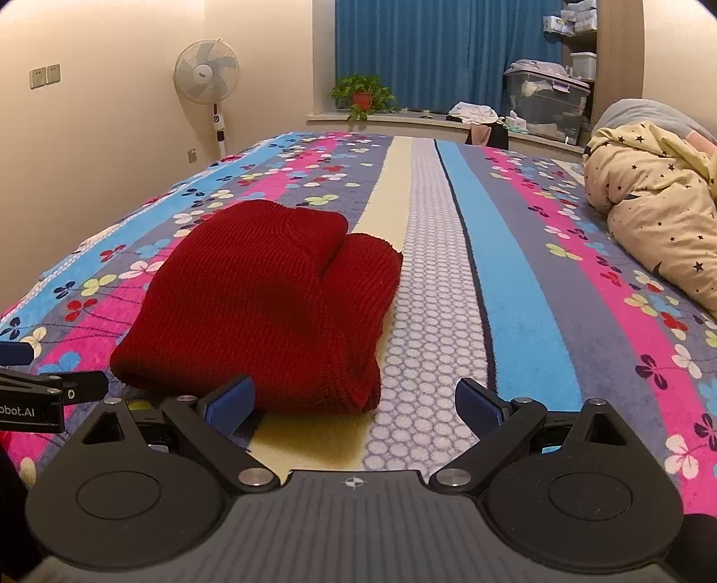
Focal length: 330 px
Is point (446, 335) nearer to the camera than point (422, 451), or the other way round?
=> point (422, 451)
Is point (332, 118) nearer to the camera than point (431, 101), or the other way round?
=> point (332, 118)
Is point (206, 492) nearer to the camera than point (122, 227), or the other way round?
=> point (206, 492)
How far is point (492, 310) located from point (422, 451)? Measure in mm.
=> 225
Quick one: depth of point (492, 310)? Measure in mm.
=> 404
